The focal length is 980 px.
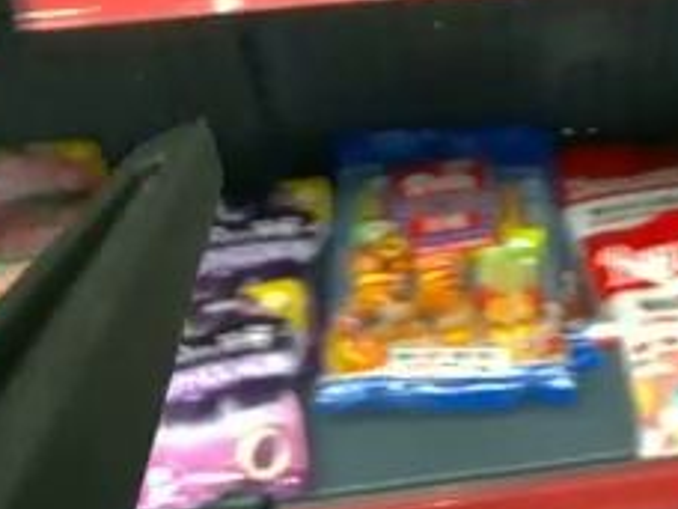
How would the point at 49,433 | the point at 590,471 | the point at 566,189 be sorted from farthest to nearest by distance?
1. the point at 566,189
2. the point at 590,471
3. the point at 49,433

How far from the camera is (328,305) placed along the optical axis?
67.9 cm

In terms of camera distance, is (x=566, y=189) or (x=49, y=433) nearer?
(x=49, y=433)

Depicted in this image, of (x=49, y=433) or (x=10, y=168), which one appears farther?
(x=10, y=168)

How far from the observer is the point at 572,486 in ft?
1.928

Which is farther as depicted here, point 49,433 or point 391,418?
point 391,418

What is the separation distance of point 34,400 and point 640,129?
0.734 meters

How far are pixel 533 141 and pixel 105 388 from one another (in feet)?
2.168

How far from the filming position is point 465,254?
663 mm

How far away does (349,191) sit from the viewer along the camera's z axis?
2.347 ft

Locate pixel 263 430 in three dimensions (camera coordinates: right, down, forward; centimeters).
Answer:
(-4.2, 10.8, 62.5)

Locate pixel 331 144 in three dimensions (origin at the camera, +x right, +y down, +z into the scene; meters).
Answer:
(-0.002, -0.085, 0.770)

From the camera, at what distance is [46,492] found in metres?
0.086

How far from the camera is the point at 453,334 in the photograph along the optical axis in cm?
62.5

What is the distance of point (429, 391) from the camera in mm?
610

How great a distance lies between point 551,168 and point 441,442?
0.235 meters

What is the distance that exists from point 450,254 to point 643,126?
0.220 m

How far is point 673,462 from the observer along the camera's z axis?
580 millimetres

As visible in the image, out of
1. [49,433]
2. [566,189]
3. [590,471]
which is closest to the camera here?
[49,433]

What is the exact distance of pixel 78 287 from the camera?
0.101 meters

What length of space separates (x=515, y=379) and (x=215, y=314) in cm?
21.4

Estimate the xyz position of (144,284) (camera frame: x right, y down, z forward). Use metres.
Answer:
(-0.019, 0.003, 0.106)
